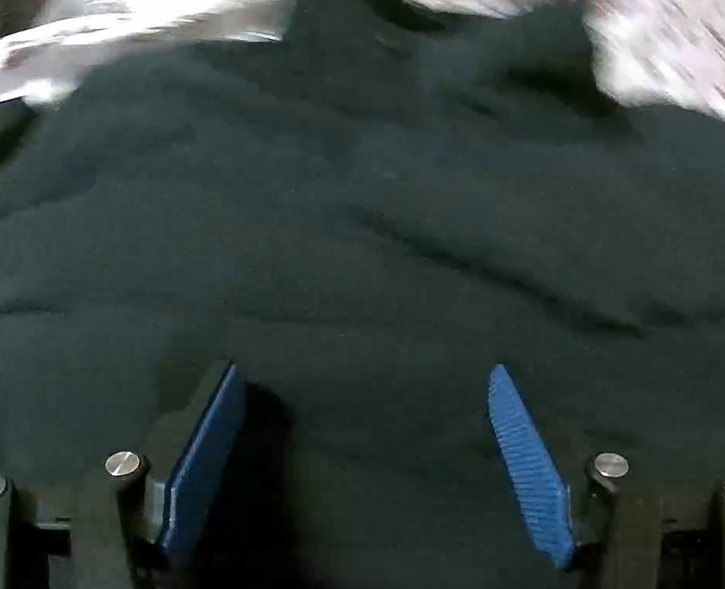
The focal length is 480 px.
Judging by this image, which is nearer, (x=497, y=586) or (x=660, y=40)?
(x=497, y=586)

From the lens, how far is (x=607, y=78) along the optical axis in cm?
36.8

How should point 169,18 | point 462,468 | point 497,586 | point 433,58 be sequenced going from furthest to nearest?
point 169,18 → point 433,58 → point 462,468 → point 497,586

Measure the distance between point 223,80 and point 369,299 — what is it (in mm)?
192

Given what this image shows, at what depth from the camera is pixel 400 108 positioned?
0.871 feet

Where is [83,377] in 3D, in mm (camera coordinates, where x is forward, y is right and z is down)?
(136, -90, 29)

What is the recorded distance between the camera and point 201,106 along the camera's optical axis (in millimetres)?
253

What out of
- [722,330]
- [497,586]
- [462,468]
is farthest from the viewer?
[722,330]

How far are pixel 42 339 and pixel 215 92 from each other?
0.602ft

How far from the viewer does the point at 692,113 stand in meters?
0.254

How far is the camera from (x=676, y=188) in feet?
0.680

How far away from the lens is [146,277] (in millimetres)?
168

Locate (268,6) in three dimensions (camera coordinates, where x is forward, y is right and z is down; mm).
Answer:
(417, -97, -289)

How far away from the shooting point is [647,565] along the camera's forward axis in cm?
5.1

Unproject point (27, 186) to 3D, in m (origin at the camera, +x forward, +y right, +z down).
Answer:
(0.215, -0.187, -0.055)

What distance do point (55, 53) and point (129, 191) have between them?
0.292m

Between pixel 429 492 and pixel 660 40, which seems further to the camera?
pixel 660 40

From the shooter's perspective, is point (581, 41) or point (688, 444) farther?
point (581, 41)

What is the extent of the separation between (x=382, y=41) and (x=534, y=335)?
226mm

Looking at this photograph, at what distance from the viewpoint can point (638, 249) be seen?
0.604ft

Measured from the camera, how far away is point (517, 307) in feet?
0.551

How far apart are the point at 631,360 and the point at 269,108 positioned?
0.733ft

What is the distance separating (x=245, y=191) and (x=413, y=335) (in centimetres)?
10.4
